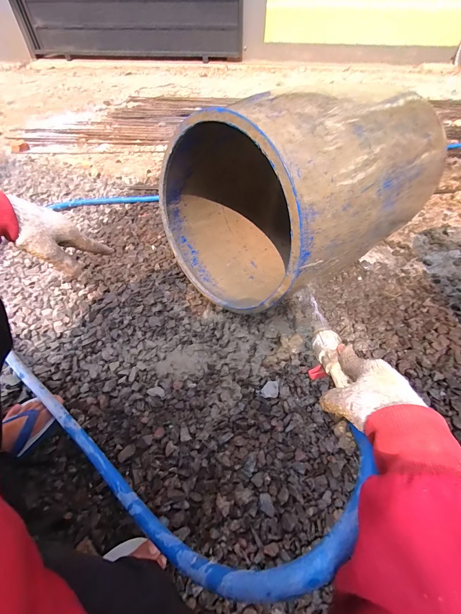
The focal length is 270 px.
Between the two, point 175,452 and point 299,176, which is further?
point 175,452

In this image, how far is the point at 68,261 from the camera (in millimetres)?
404

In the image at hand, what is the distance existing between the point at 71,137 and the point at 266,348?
6.898ft

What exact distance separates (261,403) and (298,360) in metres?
0.14

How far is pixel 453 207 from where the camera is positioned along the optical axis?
122.1 centimetres

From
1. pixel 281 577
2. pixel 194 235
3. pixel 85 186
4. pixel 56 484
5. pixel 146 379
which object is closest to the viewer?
pixel 281 577

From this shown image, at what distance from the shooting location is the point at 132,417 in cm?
63.8

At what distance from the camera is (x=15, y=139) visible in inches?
73.24

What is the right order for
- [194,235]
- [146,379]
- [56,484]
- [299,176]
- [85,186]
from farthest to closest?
[85,186] > [194,235] > [146,379] > [56,484] > [299,176]

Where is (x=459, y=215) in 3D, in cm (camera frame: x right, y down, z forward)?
(99.1, -39.5, 118.1)

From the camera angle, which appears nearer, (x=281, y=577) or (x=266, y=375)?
(x=281, y=577)

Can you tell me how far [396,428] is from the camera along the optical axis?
217 mm

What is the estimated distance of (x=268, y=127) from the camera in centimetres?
44.8

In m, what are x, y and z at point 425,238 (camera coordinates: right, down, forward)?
(0.774, -0.273, 1.083)

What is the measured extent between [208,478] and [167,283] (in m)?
0.56

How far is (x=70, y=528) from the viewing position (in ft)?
1.55

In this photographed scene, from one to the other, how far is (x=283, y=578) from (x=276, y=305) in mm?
629

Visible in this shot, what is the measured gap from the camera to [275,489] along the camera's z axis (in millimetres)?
501

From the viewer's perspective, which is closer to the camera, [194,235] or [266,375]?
[266,375]

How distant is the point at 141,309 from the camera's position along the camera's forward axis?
815 millimetres

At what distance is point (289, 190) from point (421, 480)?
39.1cm

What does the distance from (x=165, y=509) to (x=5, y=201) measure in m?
0.55

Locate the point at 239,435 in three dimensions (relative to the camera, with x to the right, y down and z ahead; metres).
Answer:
(0.019, 0.269, 0.575)
